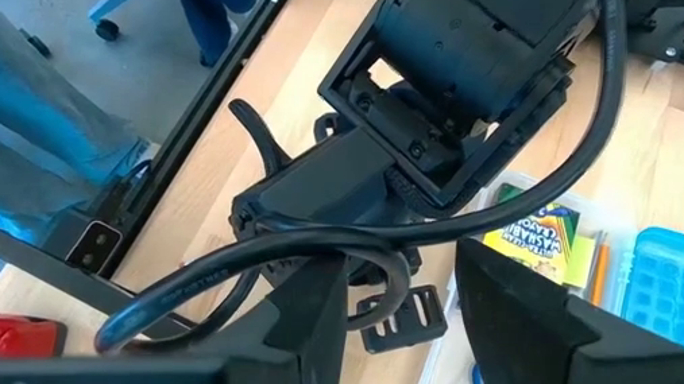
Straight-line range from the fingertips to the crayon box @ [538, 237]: 0.292 m.
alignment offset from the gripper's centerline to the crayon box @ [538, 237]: Right 0.136 m / down 0.114 m.
